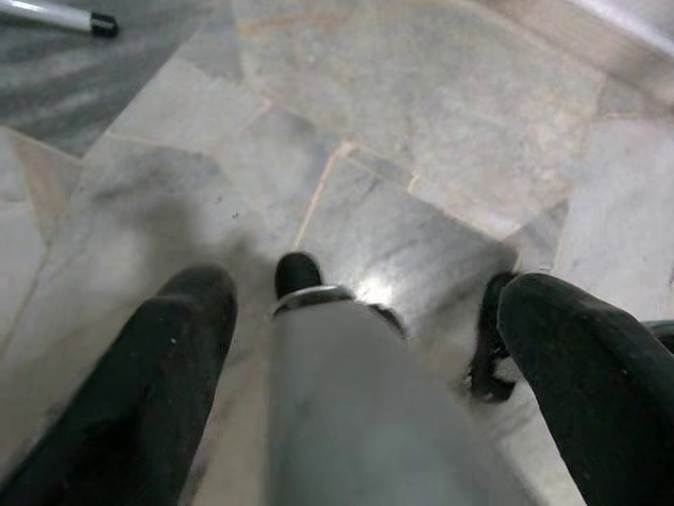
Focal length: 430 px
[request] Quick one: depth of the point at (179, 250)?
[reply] It's 0.601 m away.
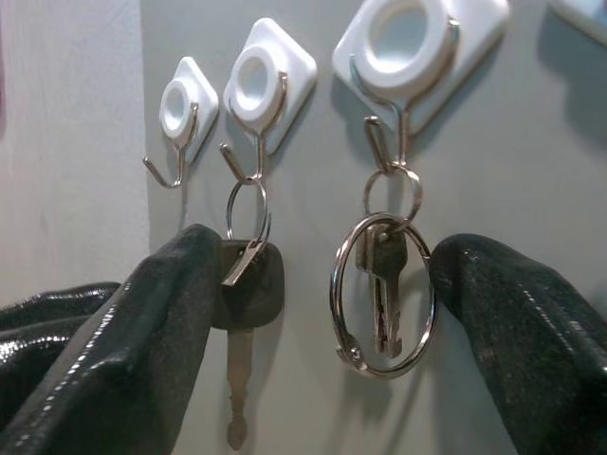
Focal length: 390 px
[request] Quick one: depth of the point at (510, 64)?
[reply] It's 0.089 m away.
